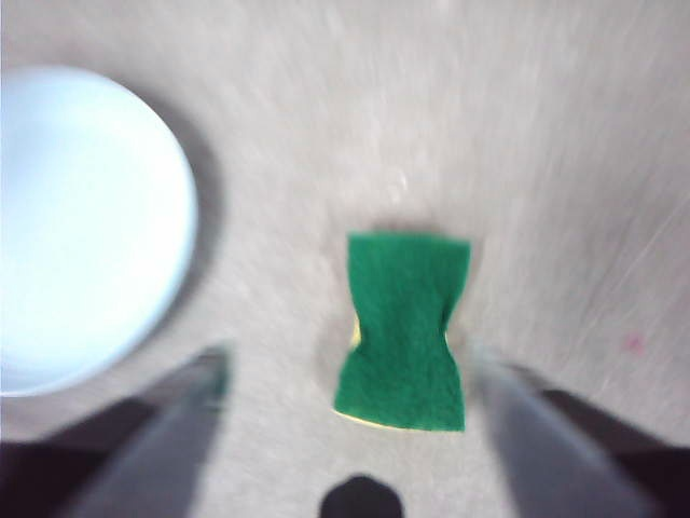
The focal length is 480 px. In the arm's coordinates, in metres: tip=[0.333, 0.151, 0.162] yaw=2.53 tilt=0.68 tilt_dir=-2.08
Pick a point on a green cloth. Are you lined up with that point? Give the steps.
Green cloth: at (408, 372)
Where the gripper would land if lowered vertically: (371, 381)
Gap right in the image ≈ 0.019 m
Gap up in the image ≈ 0.002 m
Image right, in the arm's axes = (cos(yaw), sin(yaw)) = (cos(2.53), sin(2.53)) = (-0.819, 0.574)
Image up, in the arm's axes = (-sin(yaw), cos(yaw)) = (-0.574, -0.819)
Move = gap right * image right + gap up * image up = 0.019 * (-0.819, 0.574) + 0.002 * (-0.574, -0.819) = (-0.017, 0.009) m
Target = tip + move = (0.333, 0.151) + (-0.017, 0.009) = (0.316, 0.160) m
Distance to move = sqrt((-0.017)^2 + 0.009^2) = 0.019 m
Lined up (within 0.02 m)? 0.019 < 0.02, so yes
